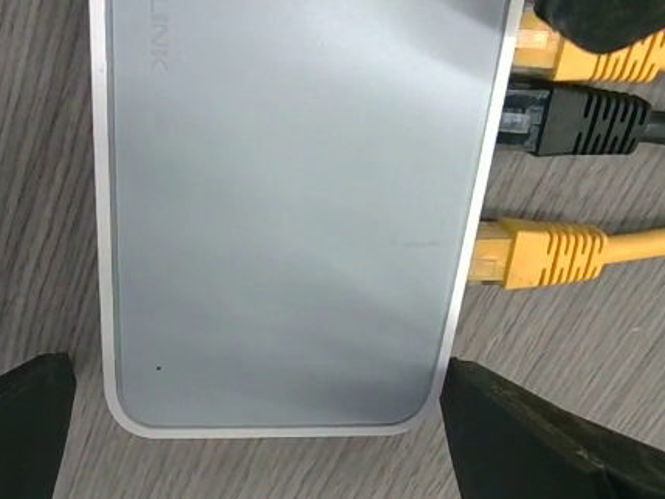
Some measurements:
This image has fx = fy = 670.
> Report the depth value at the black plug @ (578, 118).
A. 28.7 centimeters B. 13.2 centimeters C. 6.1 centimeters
B
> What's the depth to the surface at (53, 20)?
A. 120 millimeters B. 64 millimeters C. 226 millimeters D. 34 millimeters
A
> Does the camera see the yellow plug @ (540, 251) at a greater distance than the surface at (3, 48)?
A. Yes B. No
A
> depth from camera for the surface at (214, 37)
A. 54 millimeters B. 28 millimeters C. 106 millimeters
C
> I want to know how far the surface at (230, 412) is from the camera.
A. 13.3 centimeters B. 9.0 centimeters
A
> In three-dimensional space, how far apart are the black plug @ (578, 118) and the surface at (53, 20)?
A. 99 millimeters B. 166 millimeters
A
